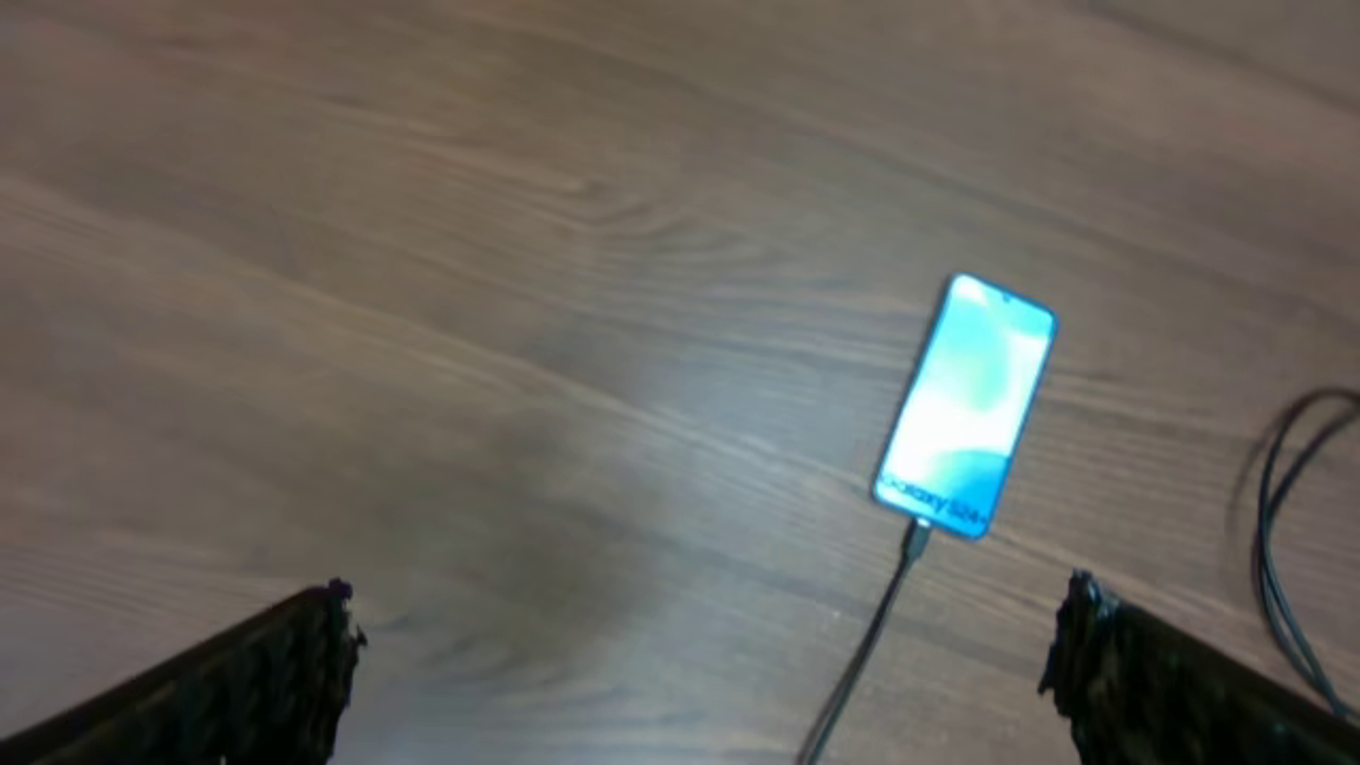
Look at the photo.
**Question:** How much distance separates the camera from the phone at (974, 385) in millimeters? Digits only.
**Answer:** 435

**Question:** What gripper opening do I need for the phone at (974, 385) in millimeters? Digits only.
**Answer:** 77

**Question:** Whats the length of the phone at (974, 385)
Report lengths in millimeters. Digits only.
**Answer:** 155

